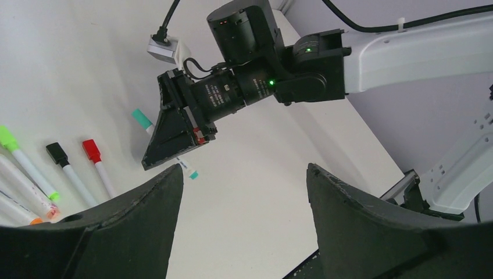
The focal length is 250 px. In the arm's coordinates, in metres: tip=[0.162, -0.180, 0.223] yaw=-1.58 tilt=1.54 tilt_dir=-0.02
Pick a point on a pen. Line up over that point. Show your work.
Pen: pixel (7, 139)
Where the gripper would land: (160, 251)
Gap right in the image ~ -0.193 m
Gap up in the image ~ 0.094 m
Image right, in the arm's axes = (cos(yaw), sin(yaw)) = (cos(-1.58), sin(-1.58)) = (-0.009, -1.000)
Image up, in the arm's axes = (-sin(yaw), cos(yaw)) = (1.000, -0.009)
Move = gap right * image right + gap up * image up = -0.193 * (-0.009, -1.000) + 0.094 * (1.000, -0.009) = (0.096, 0.192) m
Goal = tip + move = (0.162, -0.180) + (0.096, 0.192) = (0.258, 0.012) m
Distance to move = sqrt(0.096**2 + 0.192**2) = 0.215 m
Already lined up (within 0.02 m)? 0.215 >= 0.02, so no
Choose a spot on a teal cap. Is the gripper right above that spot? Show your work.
Teal cap: pixel (139, 116)
Where the gripper would land: (160, 251)
Gap right in the image ~ -0.073 m
Gap up in the image ~ 0.177 m
Image right, in the arm's axes = (cos(yaw), sin(yaw)) = (cos(-1.58), sin(-1.58)) = (-0.009, -1.000)
Image up, in the arm's axes = (-sin(yaw), cos(yaw)) = (1.000, -0.009)
Move = gap right * image right + gap up * image up = -0.073 * (-0.009, -1.000) + 0.177 * (1.000, -0.009) = (0.178, 0.071) m
Goal = tip + move = (0.162, -0.180) + (0.178, 0.071) = (0.340, -0.109) m
Distance to move = sqrt(0.178**2 + 0.071**2) = 0.192 m
Lined up (within 0.02 m)? 0.192 >= 0.02, so no
